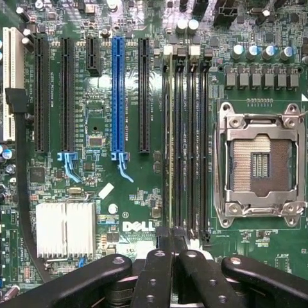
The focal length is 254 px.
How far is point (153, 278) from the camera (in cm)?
8.7
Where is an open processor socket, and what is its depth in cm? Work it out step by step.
Location: (261, 165)
Edges: (259, 114), (260, 216)
Size in pixels = sqrt((260 - 259)^2 + (216 - 114)^2) = 102 px
Actual size ≈ 8.3 cm
Depth = focal length * actual size / size in pixels = 254 * 8.3 / 102 = 20.7 cm
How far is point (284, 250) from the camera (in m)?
0.21
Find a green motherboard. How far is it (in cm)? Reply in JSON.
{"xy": [104, 128], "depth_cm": 20.5}
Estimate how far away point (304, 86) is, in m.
0.21
